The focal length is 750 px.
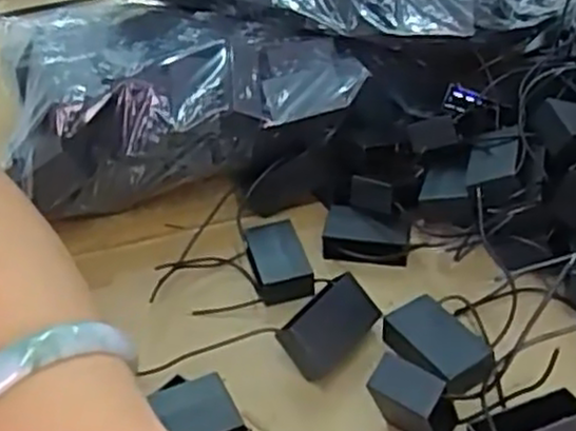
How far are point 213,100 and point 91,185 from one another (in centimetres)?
8.9

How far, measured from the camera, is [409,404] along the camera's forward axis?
0.305 metres

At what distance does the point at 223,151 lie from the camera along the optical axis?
45.3 centimetres

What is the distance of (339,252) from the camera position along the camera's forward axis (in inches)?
16.89

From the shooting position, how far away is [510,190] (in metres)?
0.401

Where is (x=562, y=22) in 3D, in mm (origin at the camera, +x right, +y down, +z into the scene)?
(168, -118, 452)

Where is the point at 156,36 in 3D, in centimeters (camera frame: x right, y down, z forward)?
(-8.0, -11.0, 45.4)

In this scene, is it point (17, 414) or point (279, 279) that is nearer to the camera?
point (17, 414)

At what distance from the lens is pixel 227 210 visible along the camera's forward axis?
0.474m

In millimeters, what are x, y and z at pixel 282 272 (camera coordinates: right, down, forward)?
(-3, 30, 410)

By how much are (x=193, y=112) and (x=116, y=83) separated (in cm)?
4.6

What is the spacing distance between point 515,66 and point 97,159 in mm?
260

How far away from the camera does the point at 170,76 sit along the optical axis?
16.92 inches

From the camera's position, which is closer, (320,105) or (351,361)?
(351,361)

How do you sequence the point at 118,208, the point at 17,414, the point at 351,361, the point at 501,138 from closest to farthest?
the point at 17,414, the point at 351,361, the point at 501,138, the point at 118,208

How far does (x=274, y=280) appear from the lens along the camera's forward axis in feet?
1.340

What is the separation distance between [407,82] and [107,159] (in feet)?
0.644

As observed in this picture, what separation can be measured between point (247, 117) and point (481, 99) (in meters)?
0.149

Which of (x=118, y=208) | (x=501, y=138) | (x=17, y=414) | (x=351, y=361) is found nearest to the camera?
(x=17, y=414)

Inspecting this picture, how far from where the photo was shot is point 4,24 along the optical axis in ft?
1.856

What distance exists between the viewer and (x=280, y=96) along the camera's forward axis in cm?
44.1

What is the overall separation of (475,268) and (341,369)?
100 millimetres
